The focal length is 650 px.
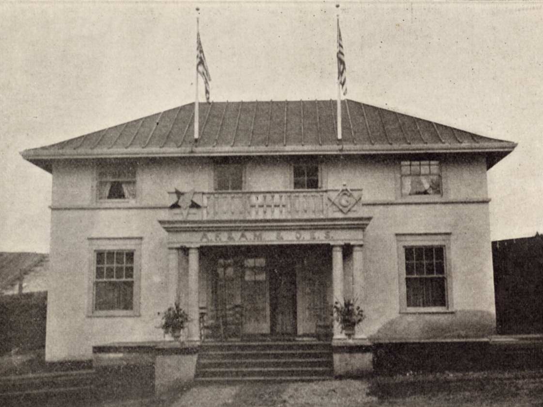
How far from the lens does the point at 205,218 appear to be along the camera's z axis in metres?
16.6

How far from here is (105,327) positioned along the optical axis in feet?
60.5

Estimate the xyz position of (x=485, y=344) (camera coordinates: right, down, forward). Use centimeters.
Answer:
(526, 347, 1605)

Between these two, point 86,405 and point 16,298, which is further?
point 16,298

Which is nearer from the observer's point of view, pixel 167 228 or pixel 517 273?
pixel 167 228

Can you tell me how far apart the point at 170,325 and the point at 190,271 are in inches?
58.3

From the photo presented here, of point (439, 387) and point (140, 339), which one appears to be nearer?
point (439, 387)

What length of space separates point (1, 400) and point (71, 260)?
212 inches

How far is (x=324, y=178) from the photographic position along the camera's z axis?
18.8m

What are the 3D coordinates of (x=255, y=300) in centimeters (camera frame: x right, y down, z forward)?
(-46, 281, 1879)

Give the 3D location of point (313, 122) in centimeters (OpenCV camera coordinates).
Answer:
(130, -253, 2023)

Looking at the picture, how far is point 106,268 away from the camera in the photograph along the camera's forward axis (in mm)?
18783

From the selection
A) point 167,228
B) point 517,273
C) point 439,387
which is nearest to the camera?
point 439,387

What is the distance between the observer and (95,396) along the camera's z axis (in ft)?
49.0

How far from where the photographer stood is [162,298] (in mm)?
18496

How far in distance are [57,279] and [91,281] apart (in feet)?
3.27

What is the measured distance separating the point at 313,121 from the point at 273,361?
7917 mm

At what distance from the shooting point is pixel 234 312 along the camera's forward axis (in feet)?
61.1

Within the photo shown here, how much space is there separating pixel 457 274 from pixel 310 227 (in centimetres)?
489

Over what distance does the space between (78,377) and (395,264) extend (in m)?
9.02

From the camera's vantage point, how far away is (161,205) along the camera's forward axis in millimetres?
18933

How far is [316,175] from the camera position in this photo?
19.1 m

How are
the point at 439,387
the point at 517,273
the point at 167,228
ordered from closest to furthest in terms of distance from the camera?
the point at 439,387, the point at 167,228, the point at 517,273
